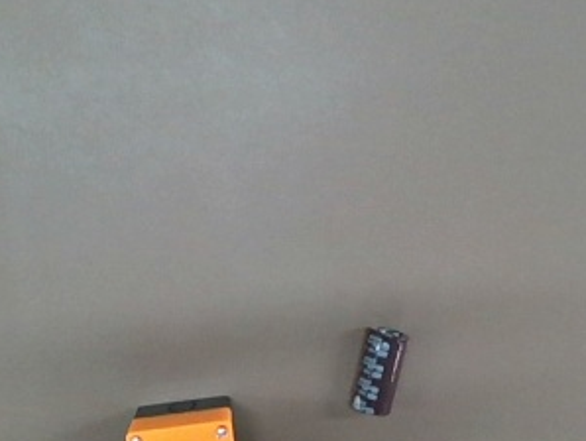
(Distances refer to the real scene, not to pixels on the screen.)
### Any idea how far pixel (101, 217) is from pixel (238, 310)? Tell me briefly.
~0.119 m

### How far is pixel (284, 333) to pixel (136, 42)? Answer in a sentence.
The distance is about 0.231 m.

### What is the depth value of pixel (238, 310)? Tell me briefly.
0.560 m.

